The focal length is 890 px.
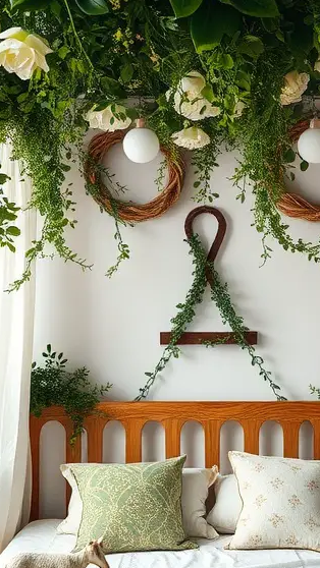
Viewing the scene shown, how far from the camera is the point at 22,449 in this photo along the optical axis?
3.97 metres

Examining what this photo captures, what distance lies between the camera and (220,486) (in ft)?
13.0

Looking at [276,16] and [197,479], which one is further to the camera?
[197,479]

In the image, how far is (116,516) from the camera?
11.9ft

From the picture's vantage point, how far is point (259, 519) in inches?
143

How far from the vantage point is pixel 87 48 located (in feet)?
4.01

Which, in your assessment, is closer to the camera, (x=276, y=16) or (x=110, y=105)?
(x=276, y=16)

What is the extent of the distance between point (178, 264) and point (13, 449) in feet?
3.74

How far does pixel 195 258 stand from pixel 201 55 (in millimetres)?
2956

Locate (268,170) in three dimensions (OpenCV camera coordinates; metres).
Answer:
(0.34, -0.36, 2.81)

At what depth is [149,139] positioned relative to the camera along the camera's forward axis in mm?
3664

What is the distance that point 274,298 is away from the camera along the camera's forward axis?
4229 millimetres

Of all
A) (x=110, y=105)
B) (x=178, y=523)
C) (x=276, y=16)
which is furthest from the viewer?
(x=178, y=523)

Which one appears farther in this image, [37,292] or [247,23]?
[37,292]

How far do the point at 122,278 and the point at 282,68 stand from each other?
2.92m

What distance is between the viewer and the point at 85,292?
427cm

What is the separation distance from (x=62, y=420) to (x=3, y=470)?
373 millimetres

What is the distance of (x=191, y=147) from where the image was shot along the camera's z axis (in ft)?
10.4

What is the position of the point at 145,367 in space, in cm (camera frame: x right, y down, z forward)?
(-7, 40, 424)

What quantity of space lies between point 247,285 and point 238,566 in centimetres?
139

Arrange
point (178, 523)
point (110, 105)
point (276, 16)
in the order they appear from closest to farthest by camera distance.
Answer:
point (276, 16) < point (110, 105) < point (178, 523)

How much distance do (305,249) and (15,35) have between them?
2.79 meters

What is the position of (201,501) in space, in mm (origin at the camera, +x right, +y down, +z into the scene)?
(178, 938, 3845)
